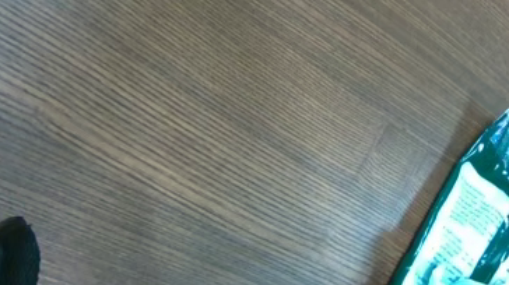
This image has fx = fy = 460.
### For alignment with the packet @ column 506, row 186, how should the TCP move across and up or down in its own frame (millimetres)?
right by 145 mm, down by 129 mm

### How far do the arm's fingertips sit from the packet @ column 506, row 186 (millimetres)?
262 mm

